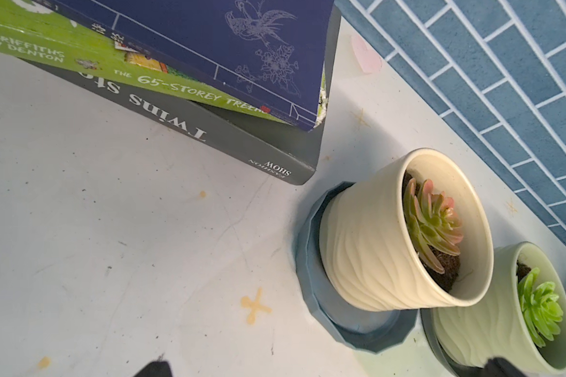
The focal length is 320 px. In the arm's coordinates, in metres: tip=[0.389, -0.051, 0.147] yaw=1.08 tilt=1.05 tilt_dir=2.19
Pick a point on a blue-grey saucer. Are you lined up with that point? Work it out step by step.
Blue-grey saucer: at (364, 330)
Where the gripper would land if lowered straight down: (185, 350)
Offset right in the picture: about 0.138 m
Offset up in the picture: about 0.010 m
Picture right, in the arm's axes = (cos(yaw), sin(yaw)) = (cos(1.08), sin(1.08)) = (0.471, 0.882)
Picture up, in the arm's axes = (-sin(yaw), cos(yaw)) = (-0.882, 0.471)
Move = offset right * picture right + offset up * picture up = 0.138 * (0.471, 0.882) + 0.010 * (-0.882, 0.471) = (0.056, 0.126) m
Goal = tip + move = (0.389, -0.051) + (0.056, 0.126) = (0.445, 0.075) m
Distance to move = sqrt(0.056^2 + 0.126^2) = 0.138 m
Lined up (within 0.02 m)? 0.138 >= 0.02, so no
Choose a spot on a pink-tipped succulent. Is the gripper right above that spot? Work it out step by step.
Pink-tipped succulent: at (435, 227)
Where the gripper would land if lowered straight down: (185, 350)
Offset right in the picture: about 0.128 m
Offset up in the picture: about 0.071 m
Picture right, in the arm's axes = (cos(yaw), sin(yaw)) = (cos(1.08), sin(1.08)) = (0.471, 0.882)
Picture up, in the arm's axes = (-sin(yaw), cos(yaw)) = (-0.882, 0.471)
Move = offset right * picture right + offset up * picture up = 0.128 * (0.471, 0.882) + 0.071 * (-0.882, 0.471) = (-0.002, 0.146) m
Goal = tip + move = (0.389, -0.051) + (-0.002, 0.146) = (0.387, 0.095) m
Distance to move = sqrt((-0.002)^2 + 0.146^2) = 0.146 m
Lined up (within 0.02 m)? 0.146 >= 0.02, so no
